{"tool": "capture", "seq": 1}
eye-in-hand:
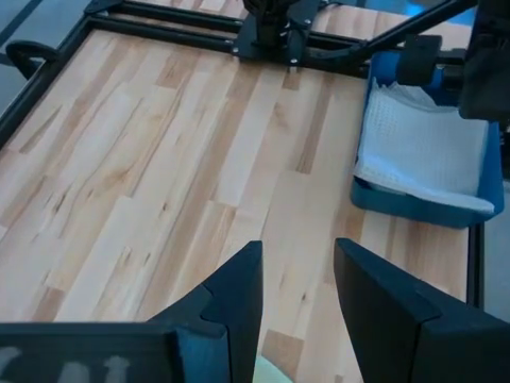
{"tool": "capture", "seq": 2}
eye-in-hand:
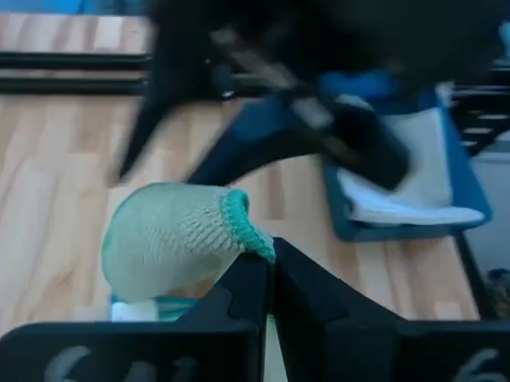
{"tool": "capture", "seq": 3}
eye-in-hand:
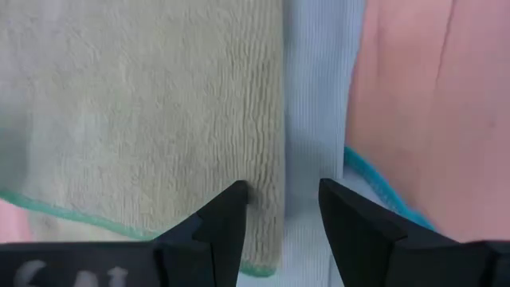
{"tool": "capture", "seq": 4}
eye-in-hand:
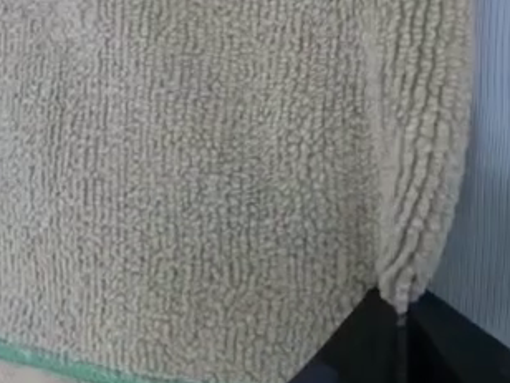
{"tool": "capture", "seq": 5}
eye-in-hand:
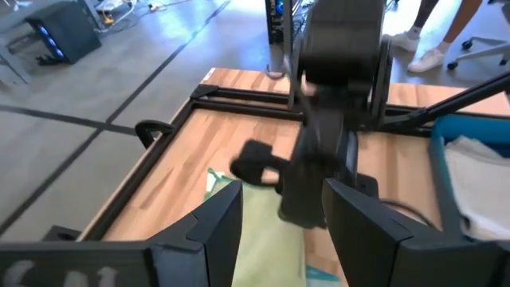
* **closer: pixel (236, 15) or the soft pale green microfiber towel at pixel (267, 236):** the soft pale green microfiber towel at pixel (267, 236)
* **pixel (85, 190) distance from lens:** 1629 millimeters
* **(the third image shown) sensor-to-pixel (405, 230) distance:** 63 millimeters
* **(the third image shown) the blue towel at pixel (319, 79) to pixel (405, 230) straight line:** 72 millimeters
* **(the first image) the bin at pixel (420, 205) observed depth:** 432 millimeters
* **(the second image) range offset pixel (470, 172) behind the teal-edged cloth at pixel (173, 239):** 348 millimeters
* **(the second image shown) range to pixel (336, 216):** 460 millimeters
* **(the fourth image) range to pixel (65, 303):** 144 millimeters
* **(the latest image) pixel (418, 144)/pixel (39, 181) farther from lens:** pixel (39, 181)
